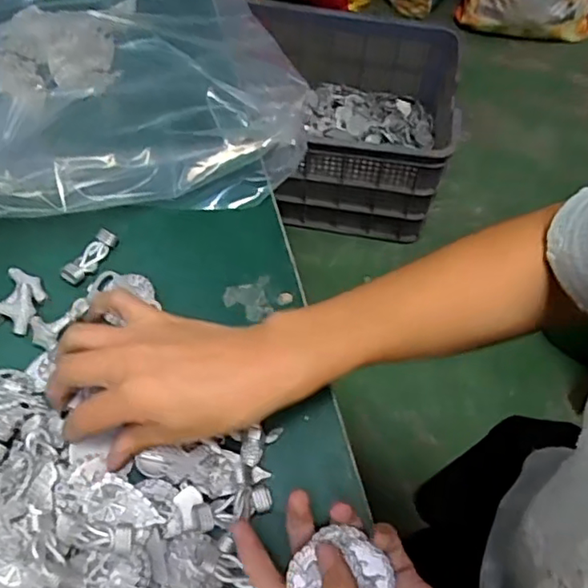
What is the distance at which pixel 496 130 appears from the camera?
58.47 inches

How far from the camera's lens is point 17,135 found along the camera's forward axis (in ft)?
1.429

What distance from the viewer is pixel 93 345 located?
1.076 ft

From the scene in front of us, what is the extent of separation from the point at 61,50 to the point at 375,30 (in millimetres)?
887

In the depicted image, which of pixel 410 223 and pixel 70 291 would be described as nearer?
pixel 70 291

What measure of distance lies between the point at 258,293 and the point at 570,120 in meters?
1.393

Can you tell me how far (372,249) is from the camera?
1335 millimetres

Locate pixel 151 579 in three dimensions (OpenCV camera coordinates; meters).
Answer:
(-0.073, 0.146, 0.308)

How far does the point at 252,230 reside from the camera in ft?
1.440

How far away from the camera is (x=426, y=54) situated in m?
1.283

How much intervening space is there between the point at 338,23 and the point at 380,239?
17.79 inches

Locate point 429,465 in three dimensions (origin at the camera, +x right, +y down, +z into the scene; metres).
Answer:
(0.257, 0.324, 1.145)

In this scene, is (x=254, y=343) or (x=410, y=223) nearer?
(x=254, y=343)

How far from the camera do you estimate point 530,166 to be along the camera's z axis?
4.816 feet

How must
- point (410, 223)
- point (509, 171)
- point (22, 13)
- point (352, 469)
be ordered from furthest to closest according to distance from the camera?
point (509, 171), point (410, 223), point (22, 13), point (352, 469)

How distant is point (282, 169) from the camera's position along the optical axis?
0.446 m

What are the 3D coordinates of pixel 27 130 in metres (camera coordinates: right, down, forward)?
(-0.197, -0.121, 0.446)

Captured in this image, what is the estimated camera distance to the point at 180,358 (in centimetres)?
31.3

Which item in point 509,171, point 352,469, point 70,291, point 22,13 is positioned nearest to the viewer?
point 352,469

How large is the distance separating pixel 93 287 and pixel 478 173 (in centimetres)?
122.7

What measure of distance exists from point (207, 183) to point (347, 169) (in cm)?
72.4

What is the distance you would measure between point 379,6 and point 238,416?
5.544ft

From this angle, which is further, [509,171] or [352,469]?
[509,171]
